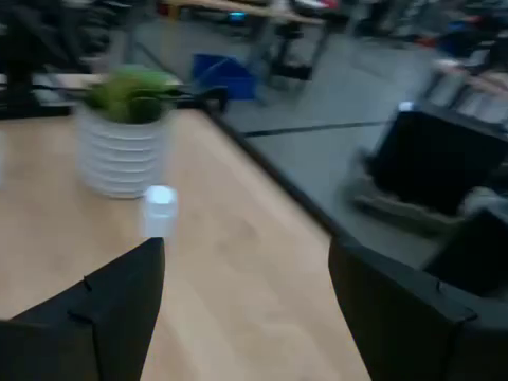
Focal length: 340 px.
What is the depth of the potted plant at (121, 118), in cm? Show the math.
Physical size ≈ 17.7 cm
Edge pixels: (114, 196), (127, 67)
Apparent size = sqrt((127 - 114)^2 + (196 - 67)^2) = 130 px
Distance from the camera = focal length * physical size / apparent size = 340 * 17.7 / 130 = 46.3 cm
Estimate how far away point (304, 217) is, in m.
0.562
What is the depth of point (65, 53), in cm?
40.3
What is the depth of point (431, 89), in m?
2.168
